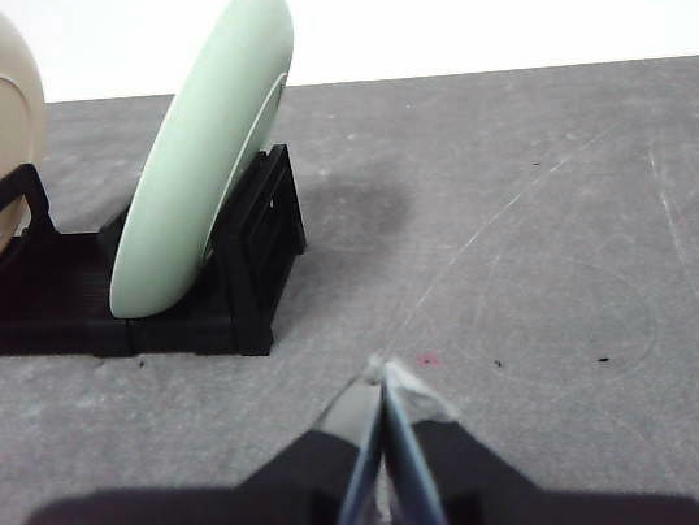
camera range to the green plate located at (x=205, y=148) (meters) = 0.247
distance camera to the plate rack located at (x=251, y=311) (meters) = 0.318
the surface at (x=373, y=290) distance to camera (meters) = 0.371
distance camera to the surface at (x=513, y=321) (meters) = 0.328
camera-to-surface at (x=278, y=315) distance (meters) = 0.362
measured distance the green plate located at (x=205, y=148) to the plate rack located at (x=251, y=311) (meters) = 0.102
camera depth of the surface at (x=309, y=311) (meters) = 0.361
